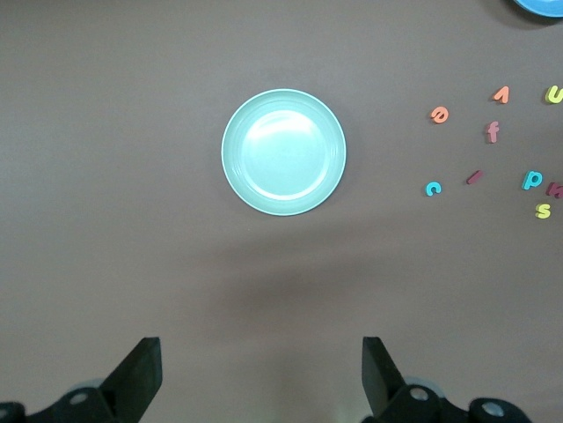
| the spot at pixel (300,322) observed depth | 0.614 m |
| proximity winner the spot at pixel (258,18) vs the spot at pixel (172,386) | the spot at pixel (258,18) |
| the spot at pixel (413,205) depth | 0.577 m |
| the spot at pixel (427,377) camera depth | 0.629 m |
| estimated depth of the spot at pixel (66,115) | 0.556 m |
| the spot at pixel (360,132) camera range | 0.557 m |
| Euclidean the spot at pixel (66,115)–the spot at pixel (300,322) | 0.531 m |
| direct distance the spot at pixel (258,18)–the spot at pixel (172,386) | 0.661 m |
